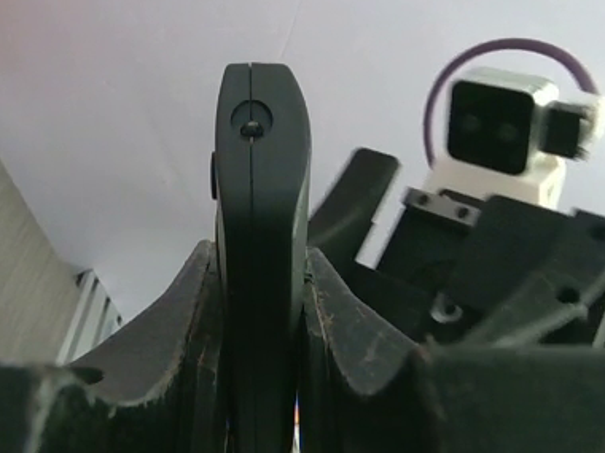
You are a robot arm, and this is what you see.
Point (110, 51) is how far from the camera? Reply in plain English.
Measured from the camera, point (110, 51) is 667 millimeters away.
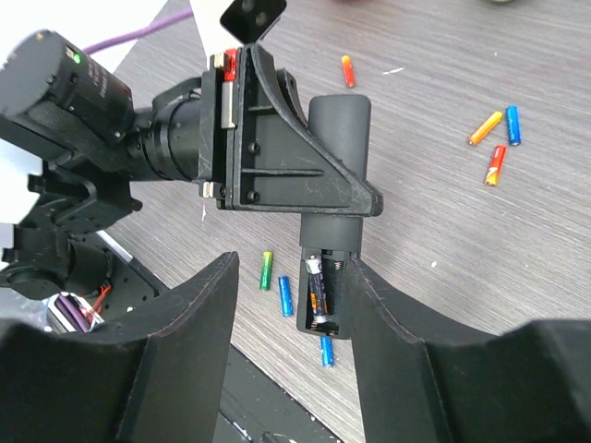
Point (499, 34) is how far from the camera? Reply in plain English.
Measured from the camera, point (499, 34) is 409 millimeters away.
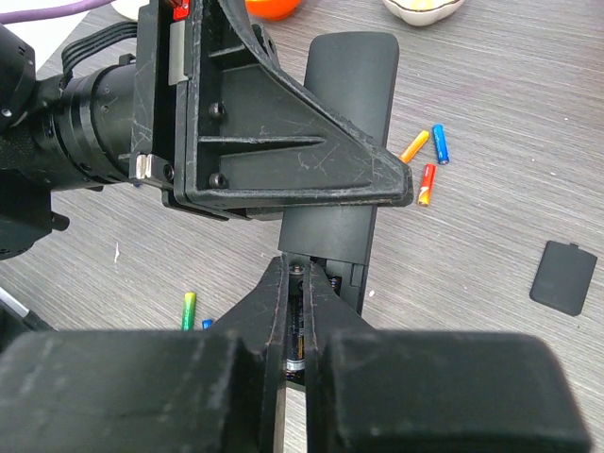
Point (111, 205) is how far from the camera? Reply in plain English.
Measured from the camera, point (111, 205) is 430 millimeters away.
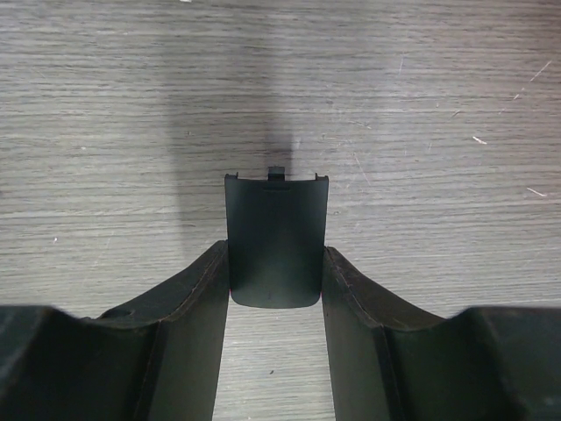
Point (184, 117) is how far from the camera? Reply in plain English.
Measured from the camera, point (184, 117) is 147 millimeters away.
